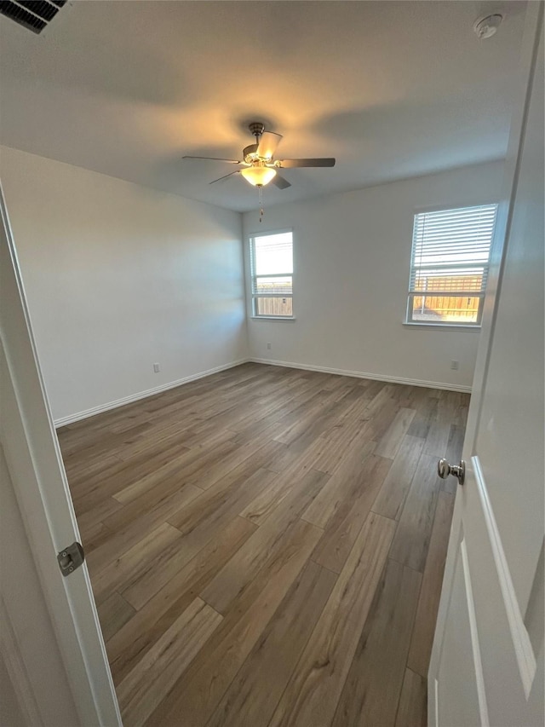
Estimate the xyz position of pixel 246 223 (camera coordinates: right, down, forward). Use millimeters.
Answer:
(-449, -2412, 5102)

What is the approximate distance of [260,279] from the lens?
5262mm

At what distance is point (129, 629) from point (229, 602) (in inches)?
16.9

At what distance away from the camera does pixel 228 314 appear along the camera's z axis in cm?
514

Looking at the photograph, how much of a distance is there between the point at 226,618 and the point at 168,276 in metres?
3.82

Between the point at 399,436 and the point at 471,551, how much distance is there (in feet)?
7.38

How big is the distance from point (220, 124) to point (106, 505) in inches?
114

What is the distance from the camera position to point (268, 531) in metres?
1.76

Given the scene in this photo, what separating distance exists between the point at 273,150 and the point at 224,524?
280cm

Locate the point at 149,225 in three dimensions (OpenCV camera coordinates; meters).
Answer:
(-1.57, -1.76, 3.76)

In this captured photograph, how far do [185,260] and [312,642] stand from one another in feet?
14.0

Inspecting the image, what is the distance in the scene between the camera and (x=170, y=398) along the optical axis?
12.9ft

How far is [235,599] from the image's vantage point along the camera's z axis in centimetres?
138

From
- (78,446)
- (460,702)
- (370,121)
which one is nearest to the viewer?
(460,702)

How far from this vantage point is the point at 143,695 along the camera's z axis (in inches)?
42.1

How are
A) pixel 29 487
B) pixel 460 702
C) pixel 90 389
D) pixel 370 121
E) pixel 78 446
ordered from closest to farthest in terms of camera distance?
1. pixel 29 487
2. pixel 460 702
3. pixel 370 121
4. pixel 78 446
5. pixel 90 389

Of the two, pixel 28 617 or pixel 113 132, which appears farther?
pixel 113 132

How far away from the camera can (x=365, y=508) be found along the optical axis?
192 centimetres

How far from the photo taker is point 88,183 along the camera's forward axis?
3141 mm

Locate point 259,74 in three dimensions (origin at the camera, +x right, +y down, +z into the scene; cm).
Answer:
(-8, -171, 175)

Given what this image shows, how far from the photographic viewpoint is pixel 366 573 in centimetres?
149

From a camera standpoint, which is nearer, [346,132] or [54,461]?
[54,461]
